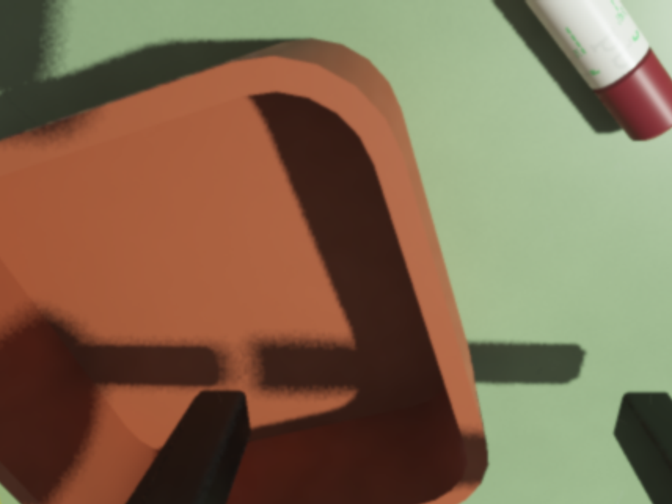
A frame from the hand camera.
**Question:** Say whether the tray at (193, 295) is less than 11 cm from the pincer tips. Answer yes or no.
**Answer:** Yes

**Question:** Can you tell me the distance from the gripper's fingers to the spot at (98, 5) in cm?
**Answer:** Roughly 10.1 cm

